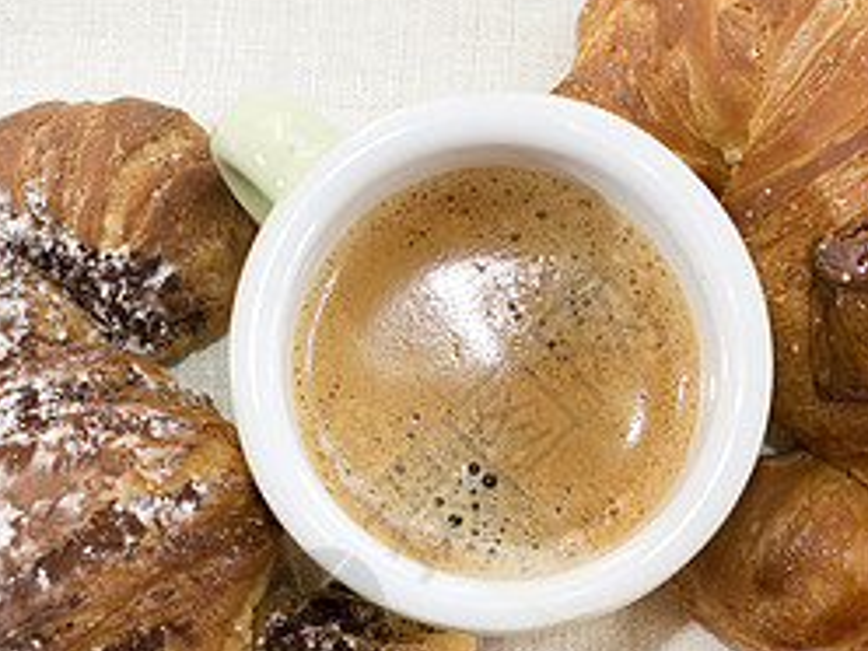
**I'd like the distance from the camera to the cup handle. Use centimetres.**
Seen from the camera, the cup handle lies at a depth of 32.9 centimetres.

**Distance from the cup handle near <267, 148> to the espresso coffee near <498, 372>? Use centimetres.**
The espresso coffee near <498, 372> and the cup handle near <267, 148> sit about 4.8 centimetres from each other.

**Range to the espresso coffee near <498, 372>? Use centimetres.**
The espresso coffee near <498, 372> appears at a camera distance of 33.5 centimetres.

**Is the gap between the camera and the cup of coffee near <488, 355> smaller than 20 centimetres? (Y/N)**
N.

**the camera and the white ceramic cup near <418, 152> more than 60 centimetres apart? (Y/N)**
N.

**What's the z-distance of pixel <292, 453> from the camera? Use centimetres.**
Pixel <292, 453> is at a depth of 32.4 centimetres.

